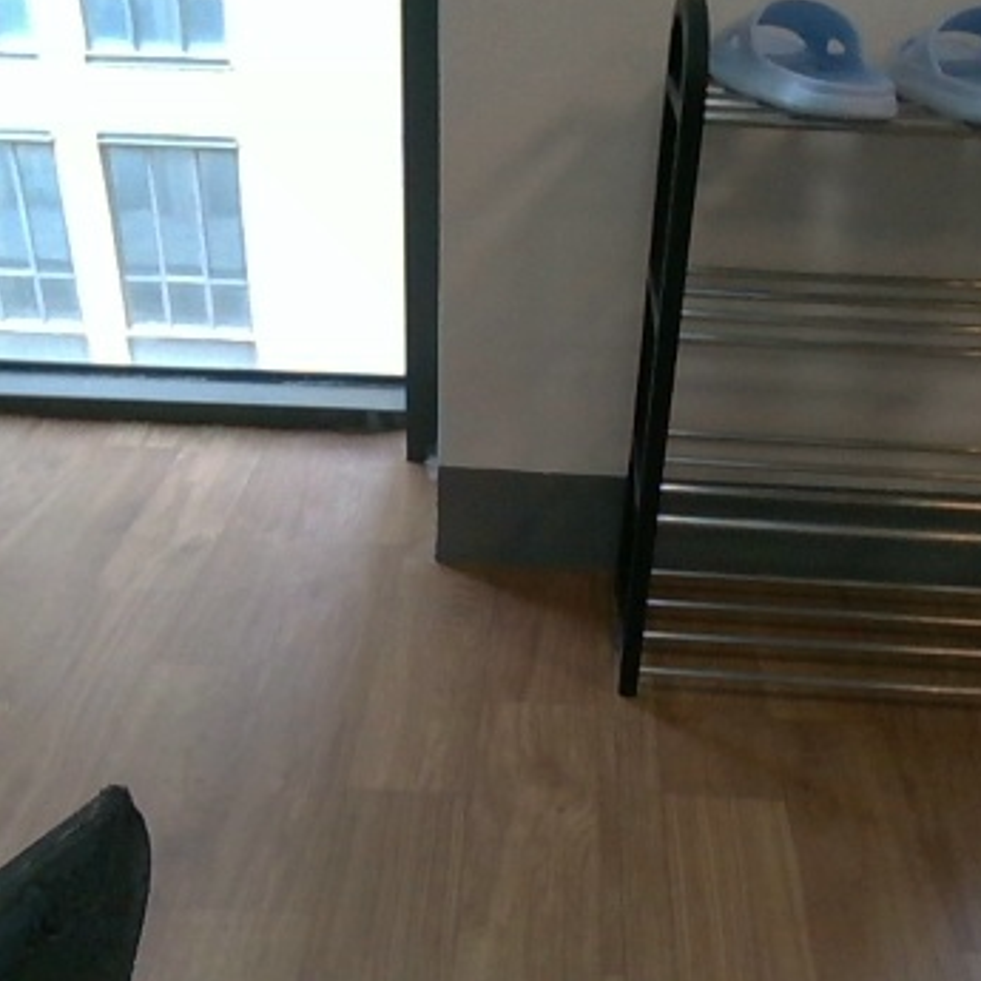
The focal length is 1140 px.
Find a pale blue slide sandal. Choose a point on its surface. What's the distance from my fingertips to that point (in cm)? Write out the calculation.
Where the fingertips would meet: pixel (595, 828), depth ≈ 10.2 cm
Pale blue slide sandal: pixel (791, 55), depth ≈ 82.5 cm
Forward = object depth - fingertip depth = 82.5 - 10.2 = 72.3 cm
Right of the fingertips ≈ 20.8 cm
Down from the fingertips ≈ -41.1 cm
Total distance = sqrt(forward^2 + right^2 + down^2) = sqrt(72.3^2 + 20.8^2 + (-41.1)^2) = 85.7 cm
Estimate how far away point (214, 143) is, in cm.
151.4
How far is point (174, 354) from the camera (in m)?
1.683
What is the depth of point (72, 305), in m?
1.653
